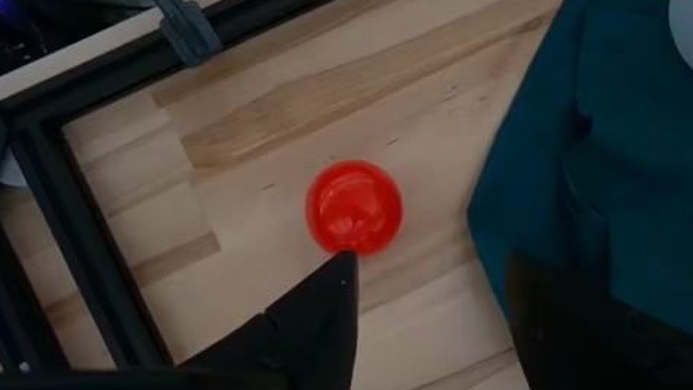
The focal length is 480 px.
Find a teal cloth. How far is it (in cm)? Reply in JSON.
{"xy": [612, 144], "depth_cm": 28.0}
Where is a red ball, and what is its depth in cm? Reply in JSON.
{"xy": [354, 203], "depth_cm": 25.5}
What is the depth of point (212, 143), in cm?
29.1
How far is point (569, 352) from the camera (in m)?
0.08
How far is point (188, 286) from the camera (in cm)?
28.7
